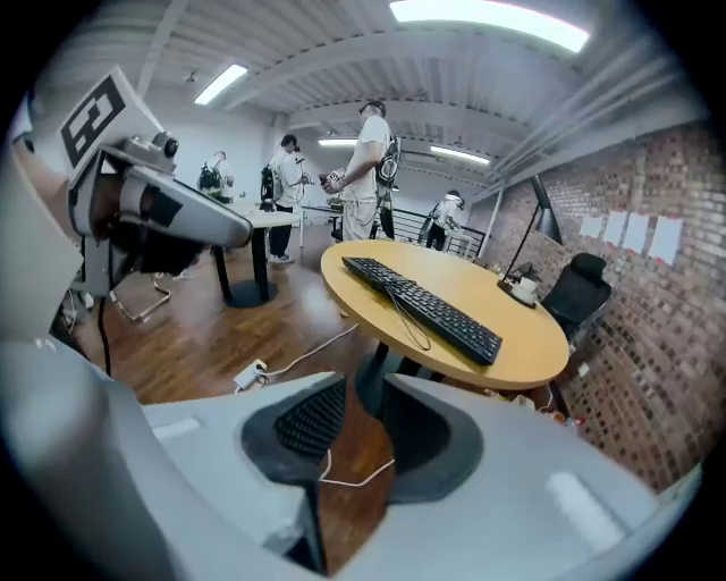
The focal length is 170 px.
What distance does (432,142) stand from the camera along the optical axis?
3489 millimetres

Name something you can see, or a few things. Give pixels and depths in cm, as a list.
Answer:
- keyboard (427, 304): 34.6 cm

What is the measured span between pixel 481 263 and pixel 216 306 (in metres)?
5.256

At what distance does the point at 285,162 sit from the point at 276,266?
1350 millimetres

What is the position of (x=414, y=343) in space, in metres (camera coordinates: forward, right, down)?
(0.276, 0.083, 0.094)

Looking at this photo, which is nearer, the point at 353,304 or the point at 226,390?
the point at 353,304

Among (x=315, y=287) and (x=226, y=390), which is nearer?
(x=226, y=390)

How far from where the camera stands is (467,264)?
0.921 metres

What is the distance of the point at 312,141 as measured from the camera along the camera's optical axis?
3878 millimetres

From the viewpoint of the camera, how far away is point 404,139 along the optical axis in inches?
147.42

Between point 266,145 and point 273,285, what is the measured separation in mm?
3878

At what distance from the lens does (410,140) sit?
3.719 meters

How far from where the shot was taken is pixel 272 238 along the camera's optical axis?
2.065 metres

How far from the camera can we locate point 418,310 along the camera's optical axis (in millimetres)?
319

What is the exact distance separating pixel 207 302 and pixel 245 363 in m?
0.903

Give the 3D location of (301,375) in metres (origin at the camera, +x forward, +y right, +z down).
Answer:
(0.970, -0.402, 0.550)

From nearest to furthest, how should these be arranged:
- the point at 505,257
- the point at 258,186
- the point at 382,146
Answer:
the point at 382,146 → the point at 505,257 → the point at 258,186

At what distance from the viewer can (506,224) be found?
3.152 m
